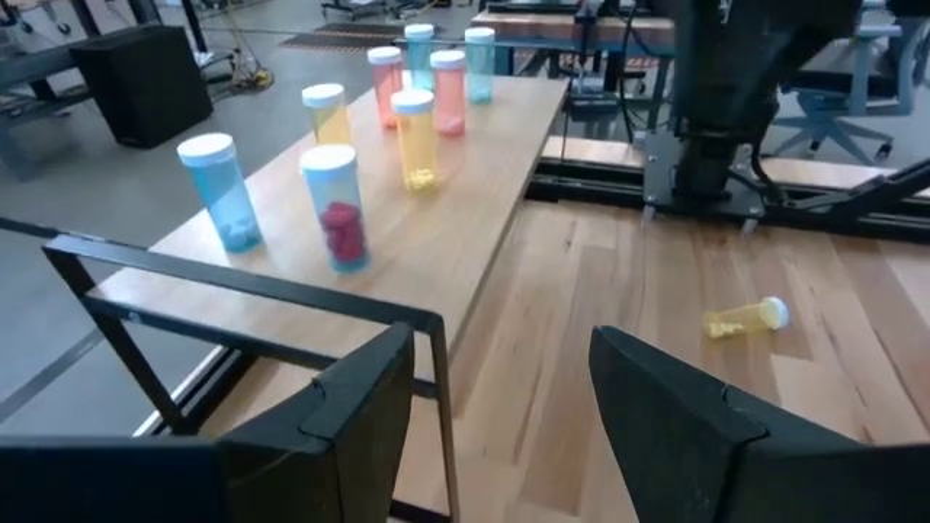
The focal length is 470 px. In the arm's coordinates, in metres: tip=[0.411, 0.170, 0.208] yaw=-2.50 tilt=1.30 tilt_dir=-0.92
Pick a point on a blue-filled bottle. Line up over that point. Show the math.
Blue-filled bottle: at (208, 151)
Where the gripper would land: below the picture
Offset right in the picture ≈ -0.139 m
Offset up in the picture ≈ 0.144 m
Picture right, in the arm's axes = (cos(yaw), sin(yaw)) = (cos(-2.50), sin(-2.50)) = (-0.801, -0.598)
Picture up, in the arm's axes = (-sin(yaw), cos(yaw)) = (0.598, -0.801)
Move = offset right × picture right + offset up × picture up = -0.139 × (-0.801, -0.598) + 0.144 × (0.598, -0.801) = (0.197, -0.032) m
Goal = tip + move = (0.411, 0.170) + (0.197, -0.032) = (0.608, 0.138) m
Distance to move = √(0.197² + (-0.032)²) = 0.200 m
Lined up already (within 0.02 m)? 0.200 ≥ 0.02, so no
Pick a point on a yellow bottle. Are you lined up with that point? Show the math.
Yellow bottle: at (411, 102)
Where the gripper would land: below the picture
Offset right in the picture ≈ -0.043 m
Offset up in the picture ≈ 0.205 m
Picture right, in the arm's axes = (cos(yaw), sin(yaw)) = (cos(-2.50), sin(-2.50)) = (-0.801, -0.598)
Picture up, in the arm's axes = (-sin(yaw), cos(yaw)) = (0.598, -0.801)
Move = offset right × picture right + offset up × picture up = -0.043 × (-0.801, -0.598) + 0.205 × (0.598, -0.801) = (0.157, -0.138) m
Goal = tip + move = (0.411, 0.170) + (0.157, -0.138) = (0.568, 0.032) m
Distance to move = √(0.157² + (-0.138)²) = 0.209 m
Lined up (within 0.02 m)? 0.209 ≥ 0.02, so no
